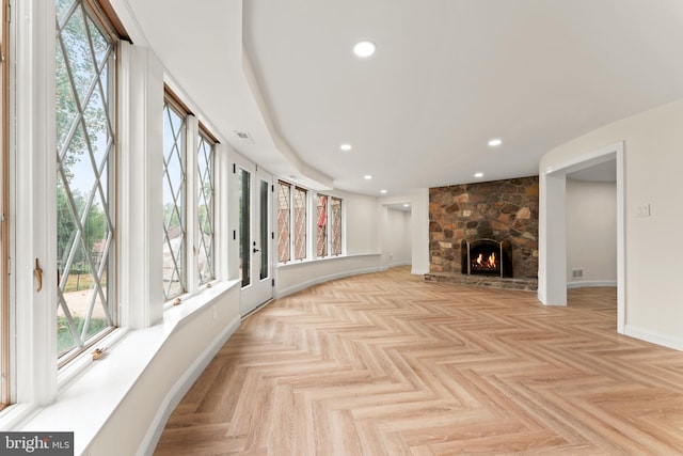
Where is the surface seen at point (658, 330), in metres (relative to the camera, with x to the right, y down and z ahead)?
(3.07, 0.99, 2.89)

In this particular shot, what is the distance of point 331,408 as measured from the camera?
6.00ft

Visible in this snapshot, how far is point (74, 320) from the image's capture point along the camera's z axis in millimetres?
1264

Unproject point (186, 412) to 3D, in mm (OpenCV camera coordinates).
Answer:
(-928, 1103, 1784)

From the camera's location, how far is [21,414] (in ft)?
2.92

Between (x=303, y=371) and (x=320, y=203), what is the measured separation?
5058 mm

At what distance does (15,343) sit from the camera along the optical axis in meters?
0.92

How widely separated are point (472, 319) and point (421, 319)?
2.13ft

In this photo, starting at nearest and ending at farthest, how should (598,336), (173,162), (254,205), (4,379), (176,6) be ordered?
(4,379)
(176,6)
(173,162)
(598,336)
(254,205)

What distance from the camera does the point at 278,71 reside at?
83.4 inches

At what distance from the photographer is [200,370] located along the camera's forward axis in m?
2.28

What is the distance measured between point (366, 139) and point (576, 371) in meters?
3.00

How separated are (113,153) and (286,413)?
5.74ft

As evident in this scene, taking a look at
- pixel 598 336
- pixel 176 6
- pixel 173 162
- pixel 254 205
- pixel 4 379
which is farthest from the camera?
pixel 254 205

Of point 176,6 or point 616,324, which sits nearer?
point 176,6

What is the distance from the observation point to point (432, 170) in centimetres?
541

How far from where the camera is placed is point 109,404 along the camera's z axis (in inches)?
40.3

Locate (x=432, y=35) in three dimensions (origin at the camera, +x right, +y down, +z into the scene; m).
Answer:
(0.53, -1.11, 1.72)

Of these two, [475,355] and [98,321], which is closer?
[98,321]

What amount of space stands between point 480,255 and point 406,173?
2.59 metres

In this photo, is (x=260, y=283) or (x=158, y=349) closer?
(x=158, y=349)

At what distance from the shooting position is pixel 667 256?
9.27 feet

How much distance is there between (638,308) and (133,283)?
4.45 meters
